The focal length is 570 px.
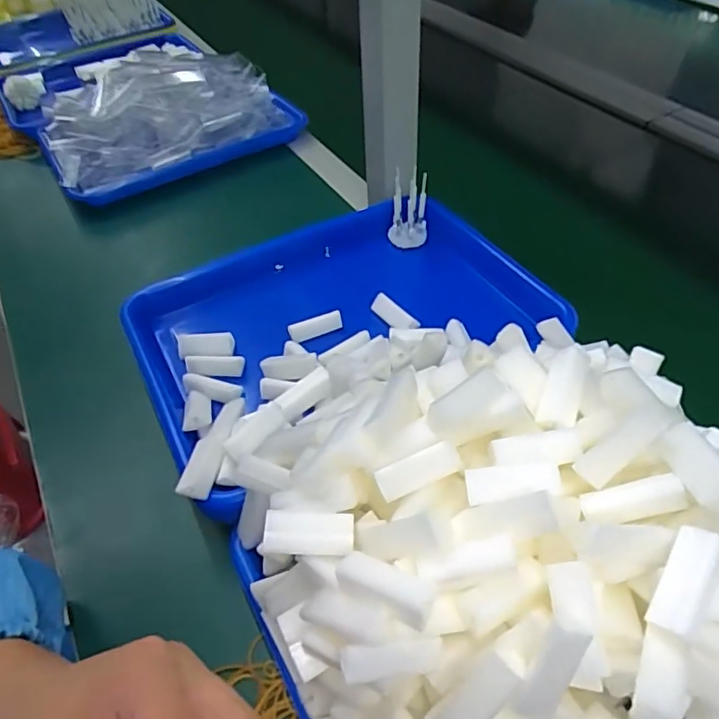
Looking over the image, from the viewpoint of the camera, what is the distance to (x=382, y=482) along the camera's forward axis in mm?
298

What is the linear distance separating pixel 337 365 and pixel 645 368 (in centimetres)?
21.4

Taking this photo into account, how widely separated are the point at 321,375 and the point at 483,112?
0.978m

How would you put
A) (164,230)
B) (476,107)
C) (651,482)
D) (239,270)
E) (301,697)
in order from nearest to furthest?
(651,482) → (301,697) → (239,270) → (164,230) → (476,107)

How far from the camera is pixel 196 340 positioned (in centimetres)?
48.8

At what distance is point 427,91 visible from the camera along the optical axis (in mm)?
1081

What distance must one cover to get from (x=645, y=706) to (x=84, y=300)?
2.606 feet

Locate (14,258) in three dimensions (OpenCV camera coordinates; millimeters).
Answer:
(-477, -140, 784)

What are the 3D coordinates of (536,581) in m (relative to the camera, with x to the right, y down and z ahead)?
(0.082, 0.103, 0.264)

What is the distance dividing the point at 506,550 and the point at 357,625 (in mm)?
75

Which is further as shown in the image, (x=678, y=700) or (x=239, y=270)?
(x=239, y=270)

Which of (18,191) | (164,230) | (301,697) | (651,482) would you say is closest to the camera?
(651,482)

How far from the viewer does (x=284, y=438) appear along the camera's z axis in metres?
0.352

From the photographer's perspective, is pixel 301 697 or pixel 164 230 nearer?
pixel 301 697

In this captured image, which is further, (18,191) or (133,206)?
(18,191)

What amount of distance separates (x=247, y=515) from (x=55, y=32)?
1.227 meters

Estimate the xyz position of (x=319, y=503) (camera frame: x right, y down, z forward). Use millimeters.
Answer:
(-21, 76, 298)

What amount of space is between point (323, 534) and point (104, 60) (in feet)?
3.412

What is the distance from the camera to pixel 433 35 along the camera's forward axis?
3.438 ft

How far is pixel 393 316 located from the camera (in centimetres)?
50.2

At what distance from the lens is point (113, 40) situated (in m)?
1.046

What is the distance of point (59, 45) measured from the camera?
3.711ft

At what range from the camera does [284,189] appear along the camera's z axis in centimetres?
75.0
